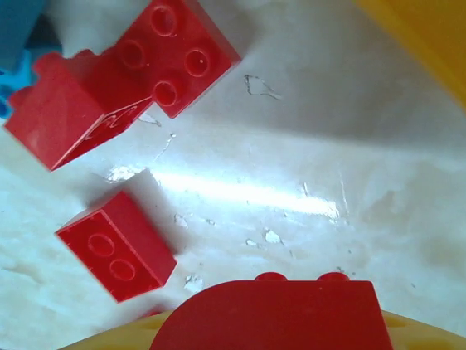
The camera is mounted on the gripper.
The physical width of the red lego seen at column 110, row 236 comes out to 4.8 cm.
